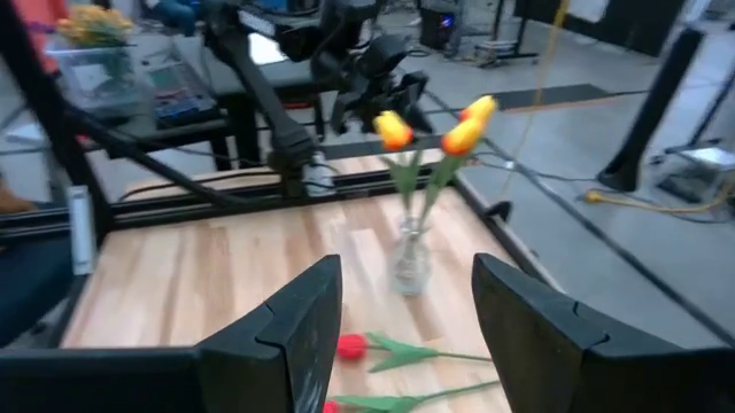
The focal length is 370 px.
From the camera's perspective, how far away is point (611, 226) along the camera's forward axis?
87.86 inches

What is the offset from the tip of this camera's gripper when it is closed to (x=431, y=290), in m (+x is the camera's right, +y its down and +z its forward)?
(0.088, 0.121, 0.519)

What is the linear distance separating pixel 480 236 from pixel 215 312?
503 millimetres

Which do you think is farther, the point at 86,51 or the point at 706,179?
the point at 706,179

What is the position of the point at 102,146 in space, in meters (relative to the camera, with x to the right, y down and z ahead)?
(-0.453, -0.104, 0.617)

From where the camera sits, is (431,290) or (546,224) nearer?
(431,290)

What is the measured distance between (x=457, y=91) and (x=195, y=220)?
357.4cm

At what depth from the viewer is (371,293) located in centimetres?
61.9

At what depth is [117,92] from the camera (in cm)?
103.3

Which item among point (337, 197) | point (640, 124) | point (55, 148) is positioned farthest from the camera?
point (640, 124)

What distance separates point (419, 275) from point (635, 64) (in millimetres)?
5775

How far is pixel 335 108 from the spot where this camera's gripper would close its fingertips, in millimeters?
396

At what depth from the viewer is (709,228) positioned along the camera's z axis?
2.25m

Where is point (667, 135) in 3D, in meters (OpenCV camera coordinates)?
(2.441, -0.599, 3.043)

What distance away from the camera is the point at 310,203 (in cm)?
80.8

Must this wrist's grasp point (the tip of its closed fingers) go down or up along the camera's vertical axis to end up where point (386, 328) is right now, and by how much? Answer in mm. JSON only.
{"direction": "down", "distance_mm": 165}

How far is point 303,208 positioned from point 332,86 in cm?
32.2

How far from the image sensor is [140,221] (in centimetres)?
72.7

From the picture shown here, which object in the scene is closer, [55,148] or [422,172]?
[55,148]

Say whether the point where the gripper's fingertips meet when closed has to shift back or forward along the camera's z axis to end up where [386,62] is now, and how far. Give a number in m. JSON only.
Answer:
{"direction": "forward", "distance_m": 0.375}

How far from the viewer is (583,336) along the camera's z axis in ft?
0.20

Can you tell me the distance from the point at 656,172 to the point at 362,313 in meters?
3.10

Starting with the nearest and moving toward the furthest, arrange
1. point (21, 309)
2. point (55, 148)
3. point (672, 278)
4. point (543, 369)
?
point (543, 369)
point (55, 148)
point (21, 309)
point (672, 278)

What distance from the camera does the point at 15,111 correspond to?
2.95 m

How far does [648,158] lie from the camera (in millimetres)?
2868

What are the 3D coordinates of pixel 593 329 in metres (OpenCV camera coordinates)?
(0.038, 0.021, 0.063)

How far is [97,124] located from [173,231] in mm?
227
